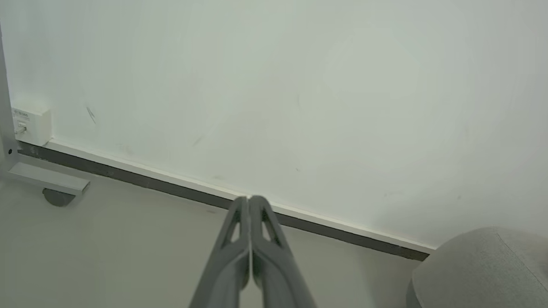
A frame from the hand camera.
Checking: how far is the spot at column 68, row 150 from my camera right now?
Answer:
about 690 mm
Which one is closer to the lens, the spot at column 370, row 218 or the spot at column 122, row 55, in this image?
Answer:
the spot at column 122, row 55
Which of the spot at column 179, row 287 and the spot at column 30, row 154 is at the greater distance from the camera?
Answer:
the spot at column 30, row 154
